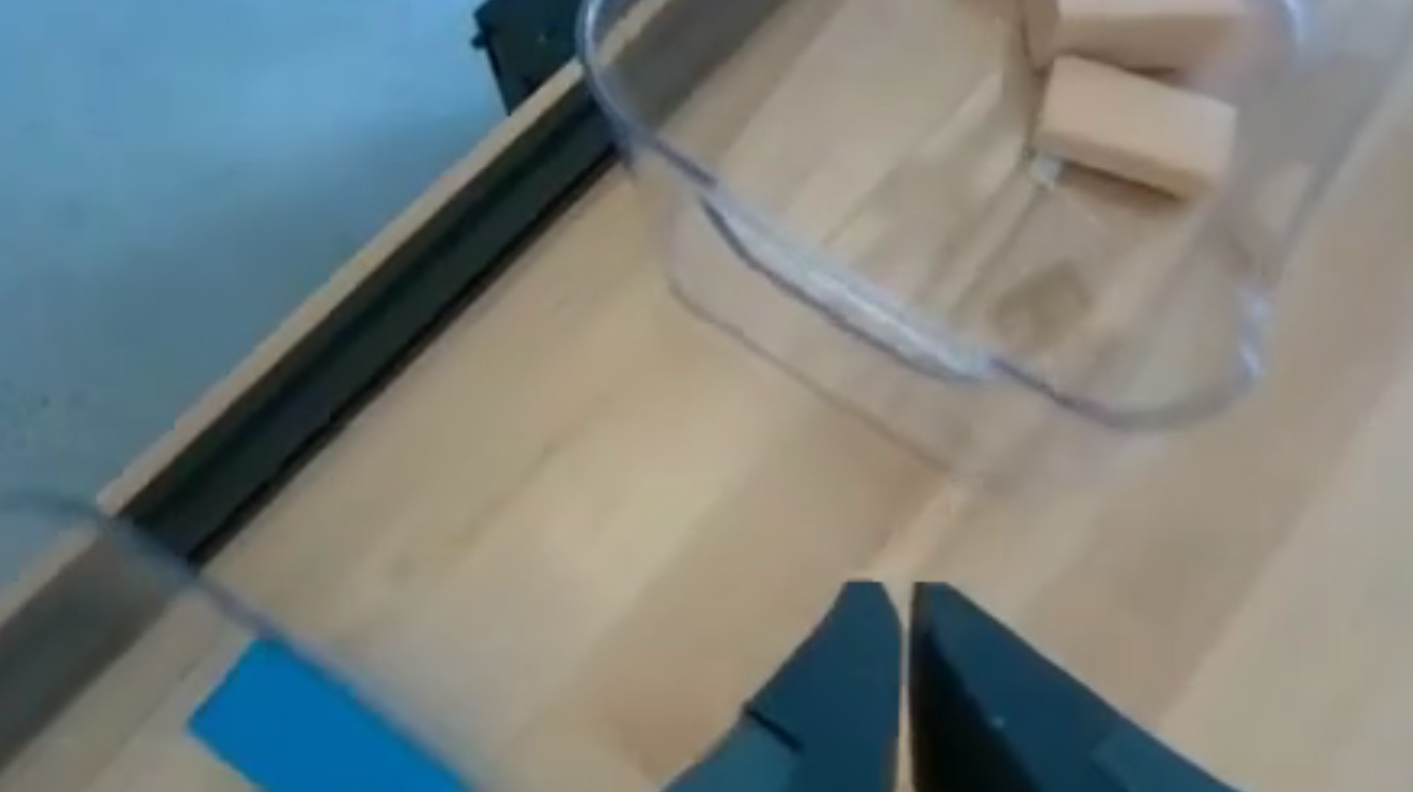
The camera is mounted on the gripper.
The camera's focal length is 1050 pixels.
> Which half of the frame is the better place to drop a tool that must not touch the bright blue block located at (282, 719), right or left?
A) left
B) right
B
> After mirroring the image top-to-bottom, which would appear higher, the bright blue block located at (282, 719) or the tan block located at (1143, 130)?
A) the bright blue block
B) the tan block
A
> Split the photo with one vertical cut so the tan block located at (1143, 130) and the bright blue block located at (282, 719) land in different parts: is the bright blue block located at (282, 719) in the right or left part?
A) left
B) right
A
